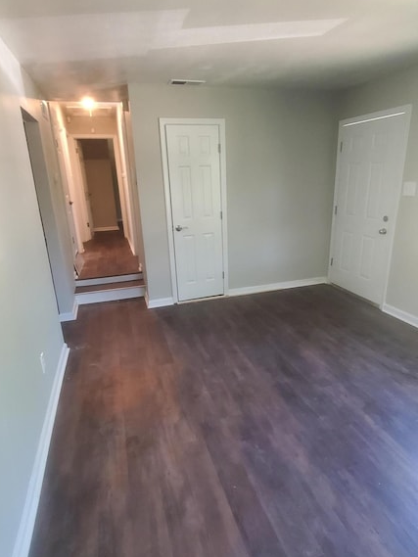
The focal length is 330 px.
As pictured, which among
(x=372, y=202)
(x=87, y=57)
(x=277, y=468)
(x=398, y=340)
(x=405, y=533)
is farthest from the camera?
(x=372, y=202)

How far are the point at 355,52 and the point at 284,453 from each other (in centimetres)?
302

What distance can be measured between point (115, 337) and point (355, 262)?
9.81 feet

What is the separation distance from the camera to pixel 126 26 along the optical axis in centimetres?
201

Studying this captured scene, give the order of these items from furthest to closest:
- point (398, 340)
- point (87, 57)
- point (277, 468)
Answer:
point (398, 340), point (87, 57), point (277, 468)

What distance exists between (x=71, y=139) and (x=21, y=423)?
6.45 metres

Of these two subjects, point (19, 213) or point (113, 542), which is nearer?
point (113, 542)

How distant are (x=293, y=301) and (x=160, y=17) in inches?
122

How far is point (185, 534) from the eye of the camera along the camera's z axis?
4.82 feet

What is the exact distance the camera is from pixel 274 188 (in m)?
4.13

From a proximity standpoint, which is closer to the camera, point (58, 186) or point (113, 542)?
point (113, 542)

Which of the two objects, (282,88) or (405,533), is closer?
(405,533)

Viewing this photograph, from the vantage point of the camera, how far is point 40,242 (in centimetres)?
252

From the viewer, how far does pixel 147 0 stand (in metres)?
1.73

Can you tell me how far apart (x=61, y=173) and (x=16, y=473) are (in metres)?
3.81

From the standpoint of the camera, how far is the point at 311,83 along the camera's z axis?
3.59 m

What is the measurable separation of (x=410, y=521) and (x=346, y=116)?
13.1 ft

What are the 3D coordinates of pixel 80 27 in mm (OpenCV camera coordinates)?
(-772, -1515, 2005)

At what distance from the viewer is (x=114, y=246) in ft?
21.6

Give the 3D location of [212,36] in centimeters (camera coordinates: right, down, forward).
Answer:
(3, -162, 220)

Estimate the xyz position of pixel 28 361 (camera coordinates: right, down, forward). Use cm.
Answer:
(-103, 48, 188)

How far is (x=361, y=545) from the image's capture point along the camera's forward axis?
4.58ft

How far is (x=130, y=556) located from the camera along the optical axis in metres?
1.39
